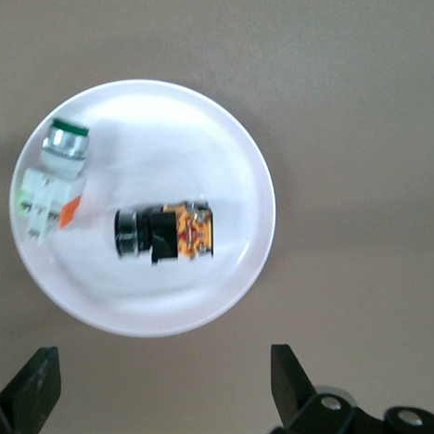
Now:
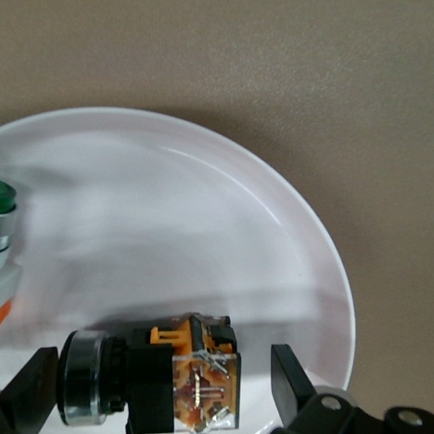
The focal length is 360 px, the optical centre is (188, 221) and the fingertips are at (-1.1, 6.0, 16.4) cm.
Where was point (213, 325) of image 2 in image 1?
[198, 204]
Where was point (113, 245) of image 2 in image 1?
[140, 160]
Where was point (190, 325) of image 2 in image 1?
[185, 204]
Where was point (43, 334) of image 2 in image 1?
[97, 218]
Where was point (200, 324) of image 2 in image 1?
[191, 203]
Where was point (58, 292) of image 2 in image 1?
[107, 192]
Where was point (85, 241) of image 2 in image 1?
[123, 159]
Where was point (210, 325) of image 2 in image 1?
[196, 204]
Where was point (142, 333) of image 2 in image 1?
[158, 207]
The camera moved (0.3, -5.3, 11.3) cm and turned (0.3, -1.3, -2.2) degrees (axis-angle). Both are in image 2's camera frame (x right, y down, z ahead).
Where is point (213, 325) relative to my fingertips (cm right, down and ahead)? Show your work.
Match in image 1: (198, 204)
Lens distortion: small
Corrected for the turn = (198, 204) rotated by (-0.3, 1.3, 2.2) degrees = (207, 206)
Disparity in y = 206 - 325 = -119 px
Pixels from centre = 206 - 221 = -15 px
Depth = (focal length * move down - pixels from centre * move ahead) / disparity = (360 * (-5.3) - (-15) * 11.3) / (-119) = (-1908 - (-169.5)) / (-119) = -1738.5 / (-119) = 14.6 cm
Right of the camera = (x - centre x) * depth / focal length = (213 - 188) * 14.6 / 360 = 1.0 cm
Down from the camera = (y - centre y) * depth / focal length = (325 - 221) * 14.6 / 360 = 4.2 cm
Offset = (right, down, depth) - fingertips = (1.0, 4.2, 14.6) - (-1.1, 6.0, 16.4) = (2.1, -1.8, -1.8) cm
Is that point where the fingertips would close? no
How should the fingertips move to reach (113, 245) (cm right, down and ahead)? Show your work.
Match in image 1: (140, 160)
Lens distortion: small
Corrected for the turn = (140, 160) rotated by (-0.3, 1.3, 2.2) degrees = (151, 160)
Disparity in y = 160 - 245 = -85 px
Pixels from centre = 160 - 221 = -61 px
Depth = (focal length * move down - pixels from centre * move ahead) / disparity = (360 * (-5.3) - (-61) * 11.3) / (-85) = (-1908 - (-689.3)) / (-85) = -1218.7 / (-85) = 14.3 cm
Right of the camera = (x - centre x) * depth / focal length = (113 - 188) * 14.3 / 360 = -3.0 cm
Down from the camera = (y - centre y) * depth / focal length = (245 - 221) * 14.3 / 360 = 1.0 cm
Offset = (right, down, depth) - fingertips = (-3.0, 1.0, 14.3) - (-1.1, 6.0, 16.4) = (-1.9, -5.0, -2.1) cm
Is that point where the fingertips would close? no
